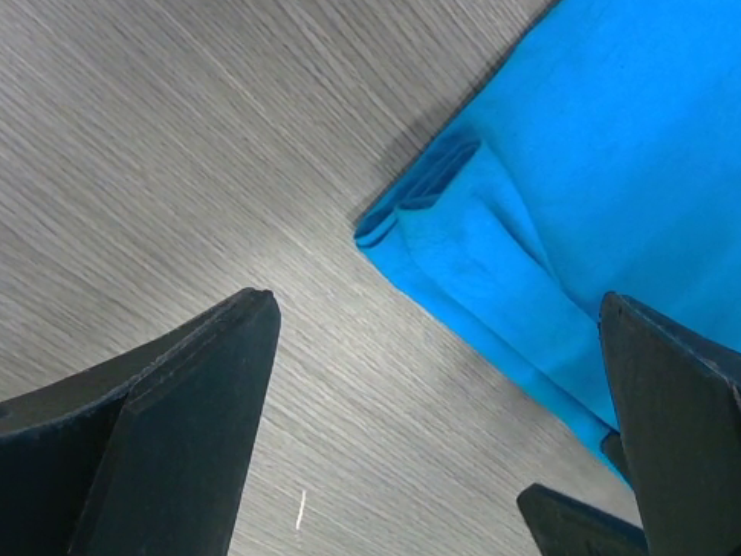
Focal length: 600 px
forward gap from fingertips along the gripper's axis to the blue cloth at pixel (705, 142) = 141 millimetres
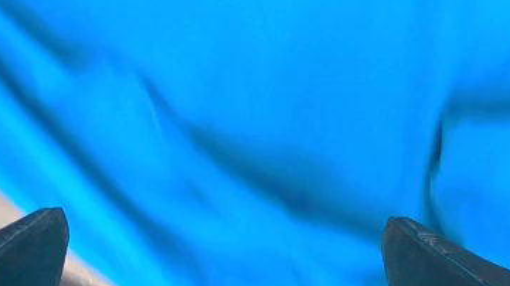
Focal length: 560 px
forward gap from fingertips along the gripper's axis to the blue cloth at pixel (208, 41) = 130 millimetres
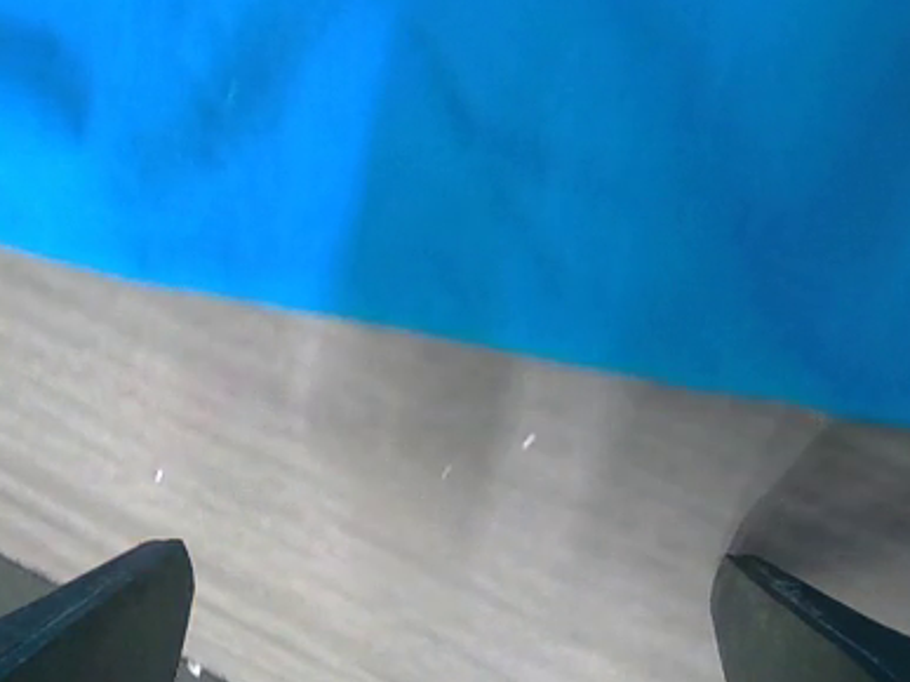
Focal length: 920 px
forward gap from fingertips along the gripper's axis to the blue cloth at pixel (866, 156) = 16 millimetres
